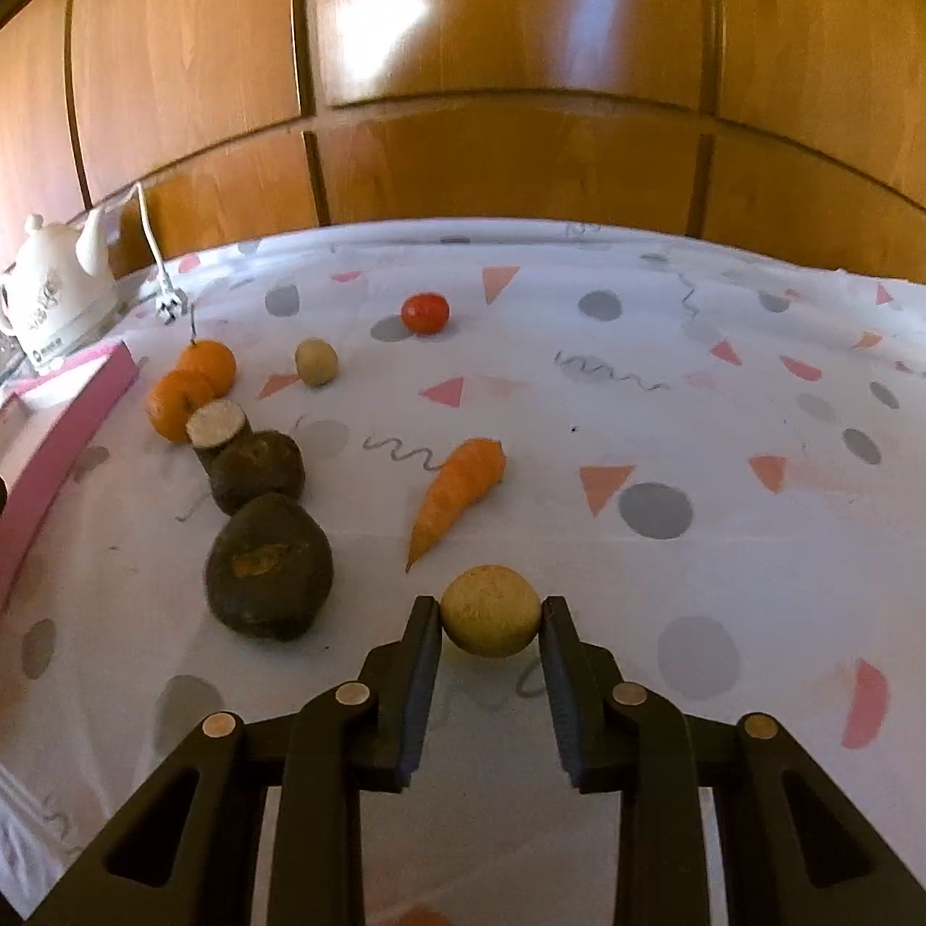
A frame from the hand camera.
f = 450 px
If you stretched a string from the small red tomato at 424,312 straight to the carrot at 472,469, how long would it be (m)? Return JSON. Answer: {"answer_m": 0.141}
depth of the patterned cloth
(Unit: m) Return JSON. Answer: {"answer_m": 0.176}
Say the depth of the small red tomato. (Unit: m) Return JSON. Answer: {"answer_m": 0.259}
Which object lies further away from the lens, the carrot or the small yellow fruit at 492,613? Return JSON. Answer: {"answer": "carrot"}
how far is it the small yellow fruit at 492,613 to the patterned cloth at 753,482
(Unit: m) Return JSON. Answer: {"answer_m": 0.141}
